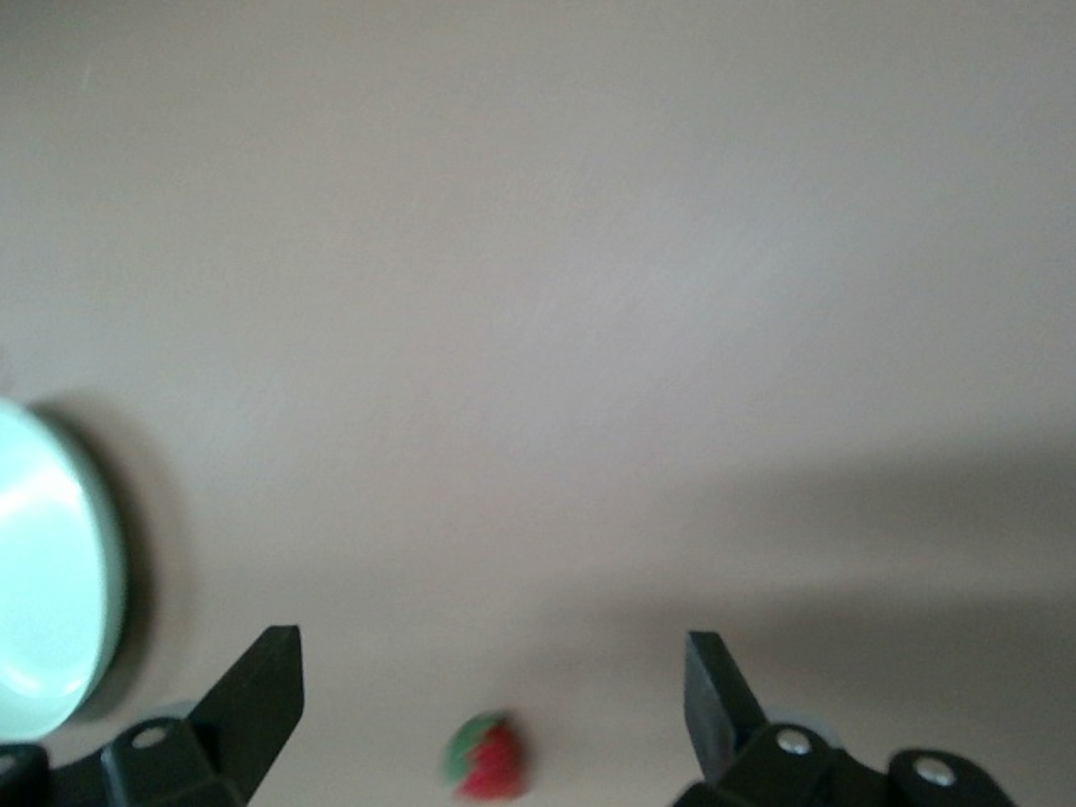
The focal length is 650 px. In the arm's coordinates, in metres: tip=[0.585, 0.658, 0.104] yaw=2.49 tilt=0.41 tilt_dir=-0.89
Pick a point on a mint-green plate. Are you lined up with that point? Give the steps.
Mint-green plate: pixel (52, 589)
Spot straight below the gripper: (613, 551)
Error right in the image ≈ -0.344 m
Error up in the image ≈ -0.051 m
Image right, in the arm's axes = (cos(yaw), sin(yaw)) = (cos(2.49), sin(2.49)) = (-0.795, 0.606)
Image up, in the arm's axes = (-sin(yaw), cos(yaw)) = (-0.606, -0.795)
Move = error right × image right + error up × image up = -0.344 × (-0.795, 0.606) + (-0.051) × (-0.606, -0.795) = (0.304, -0.168) m
Goal = tip + move = (0.585, 0.658) + (0.304, -0.168) = (0.889, 0.490) m
Distance to move = √(0.304² + (-0.168)²) = 0.347 m
Lined up (within 0.02 m)? 0.347 ≥ 0.02, so no
